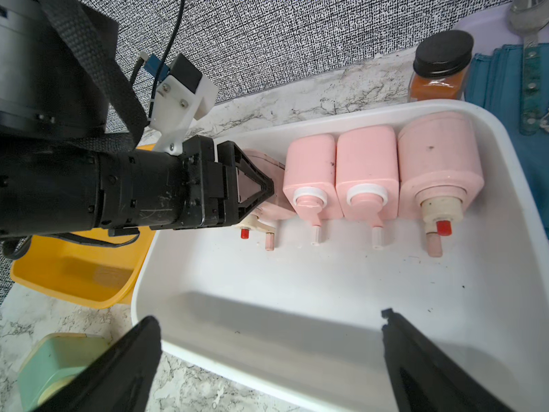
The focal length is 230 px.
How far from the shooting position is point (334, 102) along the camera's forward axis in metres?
0.384

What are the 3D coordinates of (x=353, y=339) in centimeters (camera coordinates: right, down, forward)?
(7.6, 11.9, 22.6)

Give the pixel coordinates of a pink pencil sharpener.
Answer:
(265, 165)

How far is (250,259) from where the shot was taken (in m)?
0.311

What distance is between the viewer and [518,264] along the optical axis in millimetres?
166

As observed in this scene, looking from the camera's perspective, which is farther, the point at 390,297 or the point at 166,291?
the point at 166,291

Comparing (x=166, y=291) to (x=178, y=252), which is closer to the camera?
(x=166, y=291)

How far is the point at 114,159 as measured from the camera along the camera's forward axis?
0.448 feet

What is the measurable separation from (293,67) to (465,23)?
276 mm

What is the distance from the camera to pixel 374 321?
22.6 cm

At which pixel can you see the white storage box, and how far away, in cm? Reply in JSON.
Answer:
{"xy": [305, 285], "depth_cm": 26.7}

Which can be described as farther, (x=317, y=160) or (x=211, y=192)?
(x=317, y=160)

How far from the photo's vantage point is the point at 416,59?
216 mm

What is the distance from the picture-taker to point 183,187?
172 millimetres

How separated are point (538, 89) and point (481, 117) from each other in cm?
12.9

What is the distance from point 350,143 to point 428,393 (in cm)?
19.4

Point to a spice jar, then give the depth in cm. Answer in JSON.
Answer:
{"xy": [440, 67], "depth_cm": 20.4}

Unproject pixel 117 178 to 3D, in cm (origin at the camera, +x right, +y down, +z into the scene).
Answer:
(-9.5, -1.6, 13.7)

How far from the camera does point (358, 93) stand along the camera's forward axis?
372 mm

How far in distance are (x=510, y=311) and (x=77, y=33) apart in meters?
0.301
